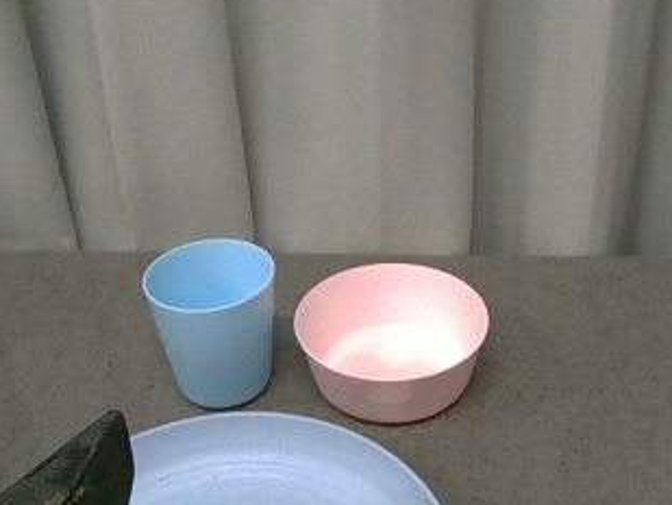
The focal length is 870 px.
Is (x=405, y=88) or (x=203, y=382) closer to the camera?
(x=203, y=382)

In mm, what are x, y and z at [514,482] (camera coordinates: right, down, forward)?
(99, 127, 474)

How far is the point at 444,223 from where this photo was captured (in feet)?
2.209

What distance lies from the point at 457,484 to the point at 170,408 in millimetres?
184

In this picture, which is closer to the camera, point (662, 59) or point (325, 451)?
point (325, 451)

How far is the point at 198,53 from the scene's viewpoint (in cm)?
60.2

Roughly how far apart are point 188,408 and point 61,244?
239mm

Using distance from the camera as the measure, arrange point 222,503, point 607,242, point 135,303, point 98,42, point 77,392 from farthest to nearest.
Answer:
1. point 607,242
2. point 135,303
3. point 98,42
4. point 77,392
5. point 222,503

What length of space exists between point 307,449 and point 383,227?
0.240m

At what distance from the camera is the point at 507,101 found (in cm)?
63.5

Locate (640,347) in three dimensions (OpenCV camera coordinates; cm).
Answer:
(20.4, 6.3, 56.6)

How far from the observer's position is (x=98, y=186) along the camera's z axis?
68.8cm

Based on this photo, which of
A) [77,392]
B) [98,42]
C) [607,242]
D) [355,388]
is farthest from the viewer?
[607,242]

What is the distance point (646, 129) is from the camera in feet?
2.140

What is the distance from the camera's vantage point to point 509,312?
0.607m

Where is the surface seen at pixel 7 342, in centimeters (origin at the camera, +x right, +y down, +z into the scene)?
(-22.3, 6.1, 60.7)

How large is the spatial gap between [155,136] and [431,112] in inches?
7.91

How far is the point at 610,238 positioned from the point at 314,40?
28.3 cm

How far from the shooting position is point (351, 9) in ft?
1.904

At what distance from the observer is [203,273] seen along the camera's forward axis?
55.3cm

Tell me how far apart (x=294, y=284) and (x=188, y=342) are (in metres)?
0.162

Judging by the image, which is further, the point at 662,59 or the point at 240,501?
the point at 662,59

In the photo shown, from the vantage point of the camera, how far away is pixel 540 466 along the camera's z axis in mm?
482
